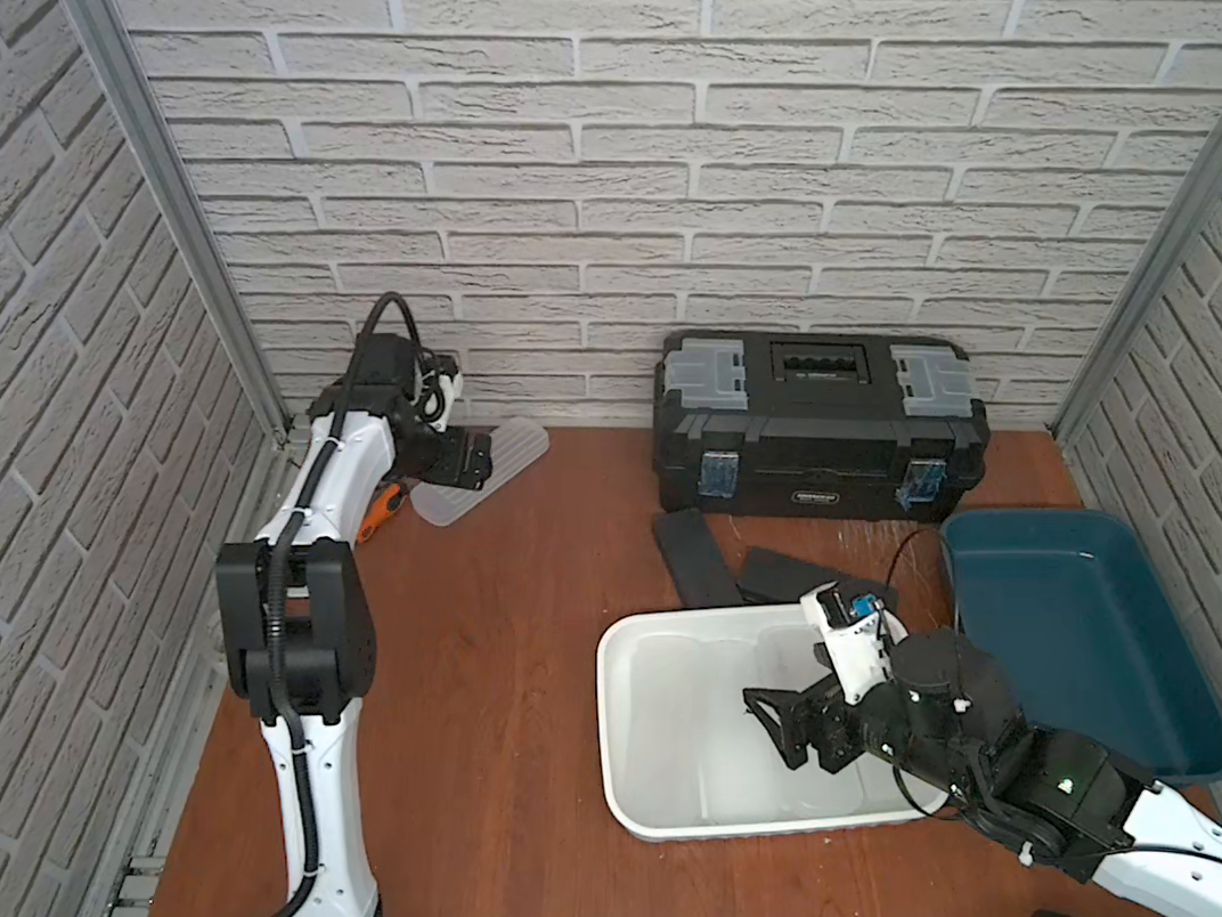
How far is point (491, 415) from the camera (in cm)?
126.6
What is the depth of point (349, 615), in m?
0.60
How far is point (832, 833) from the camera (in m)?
0.86
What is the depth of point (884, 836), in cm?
86.3
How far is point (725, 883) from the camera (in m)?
0.83
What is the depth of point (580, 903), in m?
0.82
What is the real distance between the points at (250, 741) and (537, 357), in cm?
61.9
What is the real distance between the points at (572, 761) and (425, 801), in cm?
16.2
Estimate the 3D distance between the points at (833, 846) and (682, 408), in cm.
52.0
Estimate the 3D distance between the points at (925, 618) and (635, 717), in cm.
39.3
